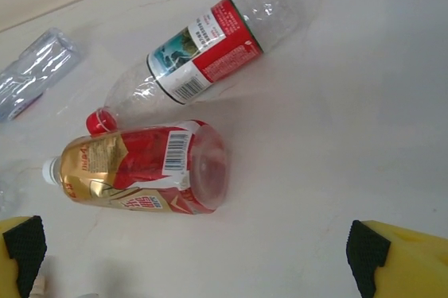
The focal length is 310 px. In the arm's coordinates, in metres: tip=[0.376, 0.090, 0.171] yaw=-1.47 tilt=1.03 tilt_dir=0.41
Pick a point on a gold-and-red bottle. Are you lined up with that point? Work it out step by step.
Gold-and-red bottle: at (138, 169)
Spot straight below the gripper: (295, 264)
Offset right in the picture: about -0.094 m
Offset up in the picture: about 0.064 m
Picture right, in the arm's axes = (cos(yaw), sin(yaw)) = (cos(-1.47), sin(-1.47)) = (0.101, -0.995)
Picture up, in the arm's axes = (-sin(yaw), cos(yaw)) = (0.995, 0.101)
Move = offset right * picture right + offset up * picture up = -0.094 * (0.101, -0.995) + 0.064 * (0.995, 0.101) = (0.054, 0.100) m
Goal = tip + move = (0.376, 0.090) + (0.054, 0.100) = (0.430, 0.190) m
Length of the move = sqrt(0.054^2 + 0.100^2) = 0.114 m
Lined up (within 0.02 m)? 0.114 >= 0.02, so no
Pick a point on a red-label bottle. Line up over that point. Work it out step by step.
Red-label bottle: at (193, 58)
Spot straight below the gripper: (295, 264)
Offset right in the picture: about -0.050 m
Offset up in the picture: about 0.157 m
Picture right, in the arm's axes = (cos(yaw), sin(yaw)) = (cos(-1.47), sin(-1.47)) = (0.101, -0.995)
Picture up, in the arm's axes = (-sin(yaw), cos(yaw)) = (0.995, 0.101)
Move = offset right * picture right + offset up * picture up = -0.050 * (0.101, -0.995) + 0.157 * (0.995, 0.101) = (0.151, 0.066) m
Goal = tip + move = (0.376, 0.090) + (0.151, 0.066) = (0.527, 0.156) m
Length of the move = sqrt(0.151^2 + 0.066^2) = 0.165 m
Lined up already (within 0.02 m)? 0.165 >= 0.02, so no
